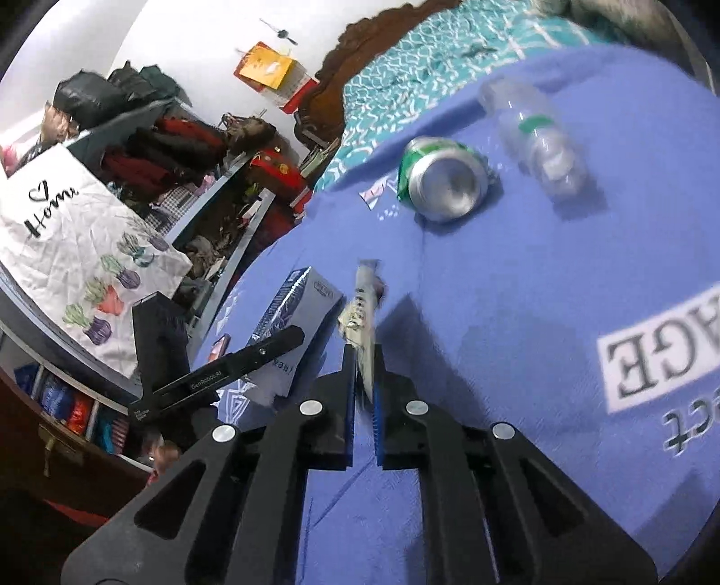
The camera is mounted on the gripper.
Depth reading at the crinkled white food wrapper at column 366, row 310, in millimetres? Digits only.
135
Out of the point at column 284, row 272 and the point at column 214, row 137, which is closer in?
point at column 284, row 272
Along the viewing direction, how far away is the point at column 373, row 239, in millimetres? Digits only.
317
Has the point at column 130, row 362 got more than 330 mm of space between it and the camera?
yes
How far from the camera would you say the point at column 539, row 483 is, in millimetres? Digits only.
47
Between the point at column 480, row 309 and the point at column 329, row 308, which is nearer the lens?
point at column 480, row 309
